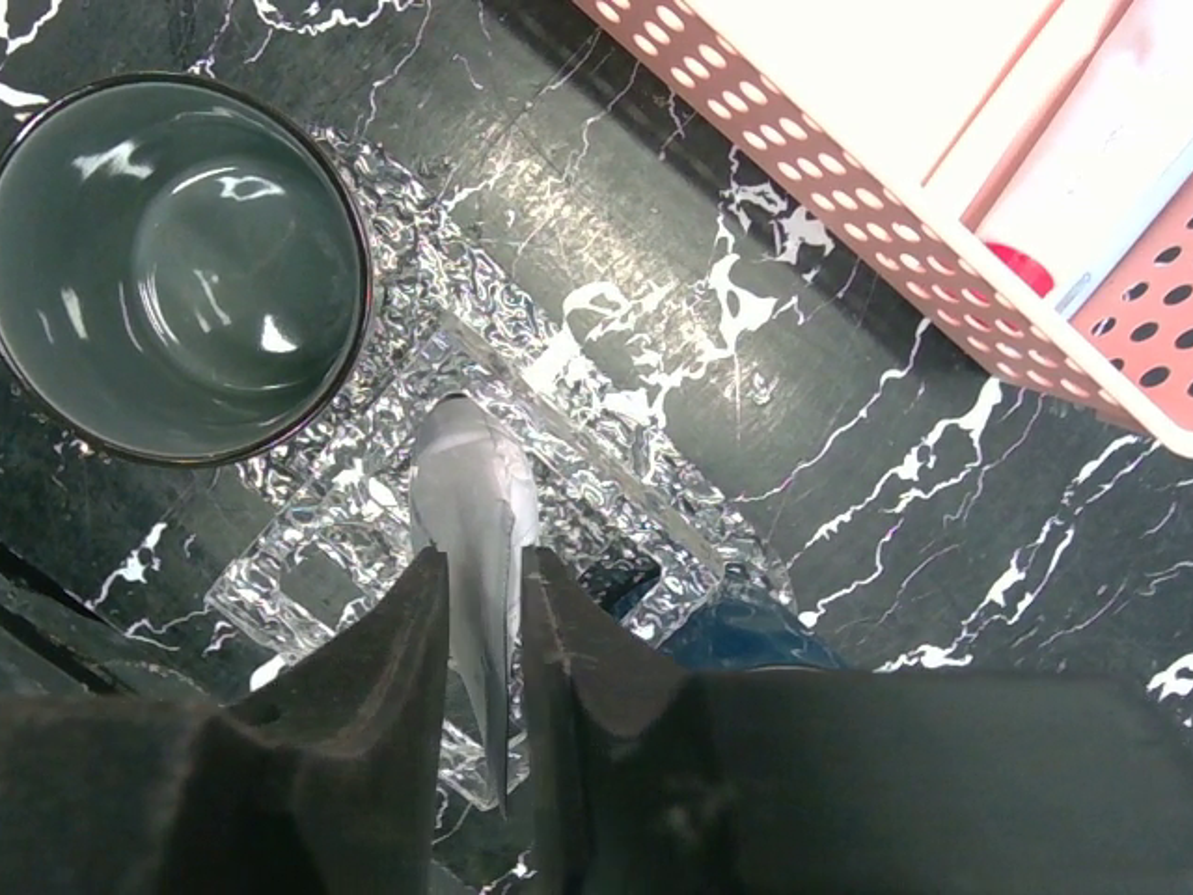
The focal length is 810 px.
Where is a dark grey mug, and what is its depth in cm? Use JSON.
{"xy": [161, 219], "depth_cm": 26.4}
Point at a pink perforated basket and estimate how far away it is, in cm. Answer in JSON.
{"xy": [1165, 353], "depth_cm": 24.5}
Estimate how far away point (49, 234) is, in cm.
20.0
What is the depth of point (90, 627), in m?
0.301
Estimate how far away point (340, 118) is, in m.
0.264
